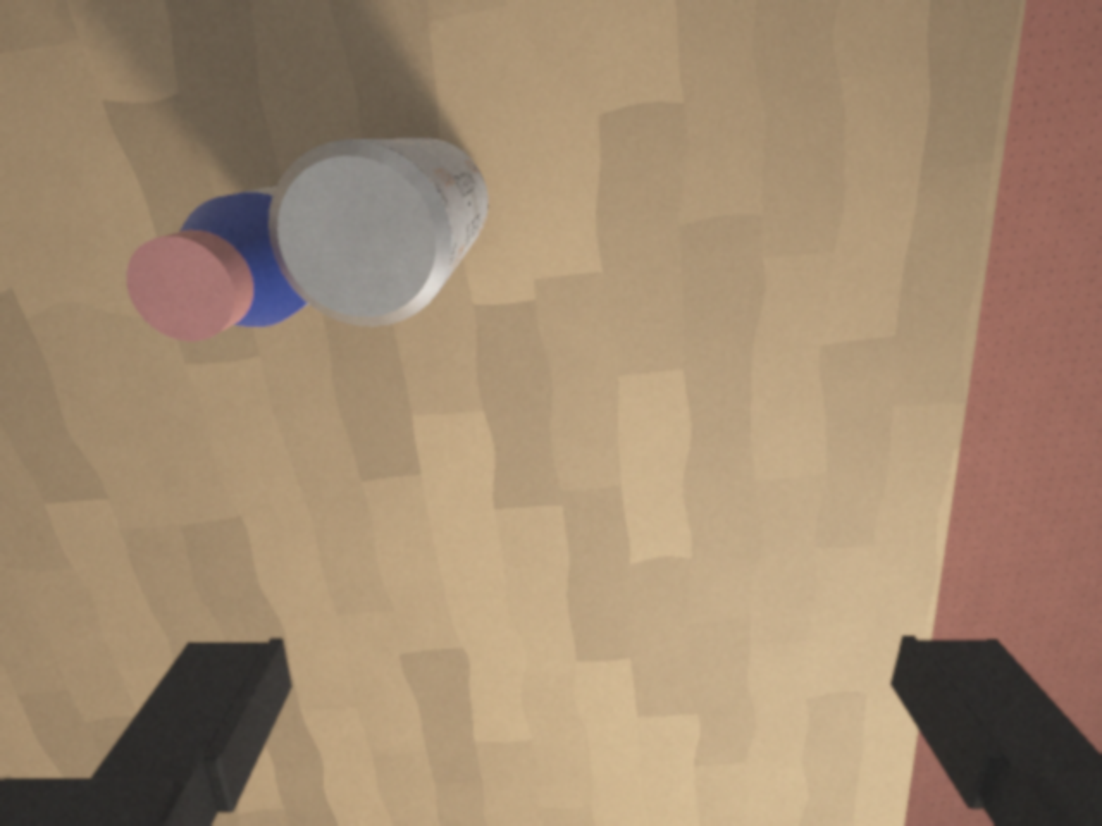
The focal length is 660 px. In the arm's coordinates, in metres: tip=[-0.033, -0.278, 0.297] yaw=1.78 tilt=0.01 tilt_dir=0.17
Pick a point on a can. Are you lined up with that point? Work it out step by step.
Can: at (376, 226)
Where the gripper would land: (563, 314)
Gap right in the picture ≈ -0.056 m
Gap up in the picture ≈ 0.059 m
Picture right, in the arm's axes = (cos(yaw), sin(yaw)) = (cos(1.78), sin(1.78)) = (-0.208, 0.978)
Picture up, in the arm's axes = (-sin(yaw), cos(yaw)) = (-0.978, -0.208)
Move = gap right * picture right + gap up * picture up = -0.056 * (-0.208, 0.978) + 0.059 * (-0.978, -0.208) = (-0.046, -0.067) m
Target = tip + move = (-0.033, -0.278) + (-0.046, -0.067) = (-0.079, -0.345) m
Distance to move = sqrt((-0.046)^2 + (-0.067)^2) = 0.081 m
Lined up (within 0.02 m)? 0.081 >= 0.02, so no
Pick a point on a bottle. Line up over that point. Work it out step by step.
Bottle: at (212, 271)
Where the gripper would land: (563, 314)
Gap right in the picture ≈ -0.101 m
Gap up in the picture ≈ 0.048 m
Picture right, in the arm's axes = (cos(yaw), sin(yaw)) = (cos(1.78), sin(1.78)) = (-0.208, 0.978)
Picture up, in the arm's axes = (-sin(yaw), cos(yaw)) = (-0.978, -0.208)
Move = gap right * picture right + gap up * picture up = -0.101 * (-0.208, 0.978) + 0.048 * (-0.978, -0.208) = (-0.026, -0.109) m
Target = tip + move = (-0.033, -0.278) + (-0.026, -0.109) = (-0.059, -0.387) m
Distance to move = sqrt((-0.026)^2 + (-0.109)^2) = 0.112 m
Lined up already (within 0.02 m)? 0.112 >= 0.02, so no
